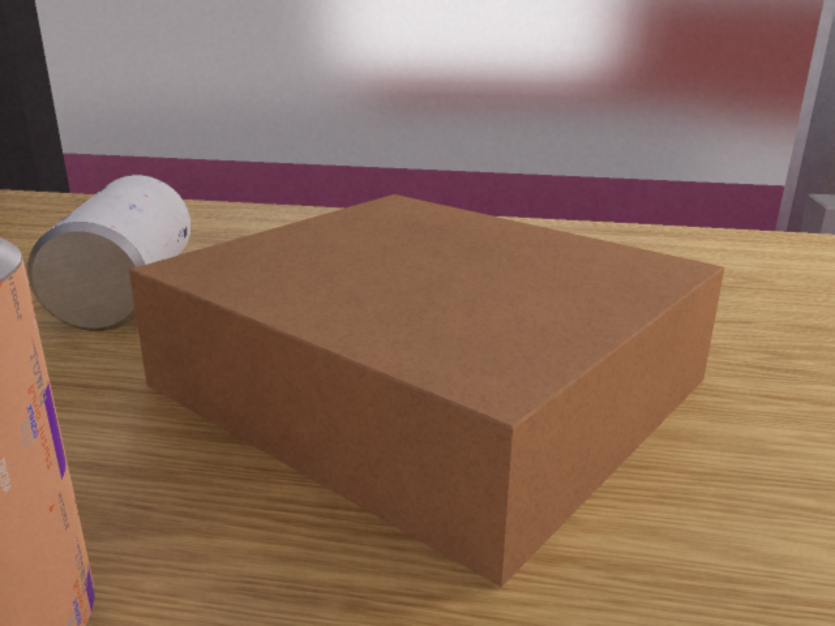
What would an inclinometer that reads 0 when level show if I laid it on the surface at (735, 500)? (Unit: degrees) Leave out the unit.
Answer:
0
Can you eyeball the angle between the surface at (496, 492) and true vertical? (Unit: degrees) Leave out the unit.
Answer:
0
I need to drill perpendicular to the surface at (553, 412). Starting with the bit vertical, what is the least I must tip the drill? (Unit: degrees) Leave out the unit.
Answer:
90
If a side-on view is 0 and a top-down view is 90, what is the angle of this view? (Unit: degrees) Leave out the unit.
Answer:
23
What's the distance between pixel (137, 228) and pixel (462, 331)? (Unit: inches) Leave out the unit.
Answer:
9.3
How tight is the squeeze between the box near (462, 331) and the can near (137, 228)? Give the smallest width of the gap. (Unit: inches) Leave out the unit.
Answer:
2.2
